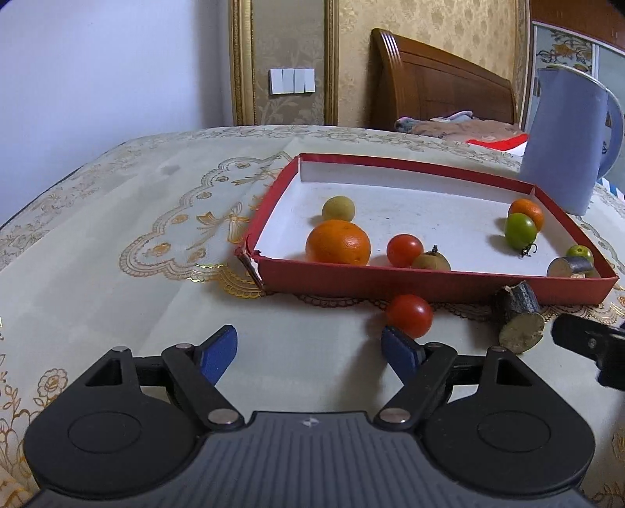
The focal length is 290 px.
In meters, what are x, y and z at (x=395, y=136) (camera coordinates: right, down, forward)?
(0.182, -0.259, 0.558)

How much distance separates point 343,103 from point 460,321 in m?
1.108

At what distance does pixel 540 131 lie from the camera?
324mm

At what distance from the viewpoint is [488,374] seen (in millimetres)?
72

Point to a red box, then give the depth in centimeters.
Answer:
(430, 282), 16.6 centimeters

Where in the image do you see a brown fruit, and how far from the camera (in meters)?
(431,261), 0.181 meters

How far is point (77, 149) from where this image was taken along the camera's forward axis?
61.5 centimetres

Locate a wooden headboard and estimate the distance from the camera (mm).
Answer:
[434, 86], 1174 mm

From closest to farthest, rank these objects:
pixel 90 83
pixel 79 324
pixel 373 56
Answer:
pixel 79 324, pixel 90 83, pixel 373 56

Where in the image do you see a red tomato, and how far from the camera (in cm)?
(404,250), 19.8 cm

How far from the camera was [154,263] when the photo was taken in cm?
21.8

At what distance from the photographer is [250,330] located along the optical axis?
0.552 ft

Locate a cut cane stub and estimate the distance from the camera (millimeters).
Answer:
(518, 317), 137 millimeters

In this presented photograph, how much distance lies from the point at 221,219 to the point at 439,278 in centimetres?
20.2

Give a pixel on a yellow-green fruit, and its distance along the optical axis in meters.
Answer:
(338, 208), 0.247 meters

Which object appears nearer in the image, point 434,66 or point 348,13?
point 348,13

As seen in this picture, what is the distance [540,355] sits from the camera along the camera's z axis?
0.142 metres

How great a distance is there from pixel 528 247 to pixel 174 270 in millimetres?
314

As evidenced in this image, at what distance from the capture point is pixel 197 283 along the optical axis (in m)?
0.195

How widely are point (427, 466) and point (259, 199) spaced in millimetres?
281

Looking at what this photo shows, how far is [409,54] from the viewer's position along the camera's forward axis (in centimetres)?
102.8

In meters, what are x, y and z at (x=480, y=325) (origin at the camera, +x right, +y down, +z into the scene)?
(0.114, 0.044, 0.168)

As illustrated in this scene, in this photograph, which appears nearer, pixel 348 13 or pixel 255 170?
pixel 255 170
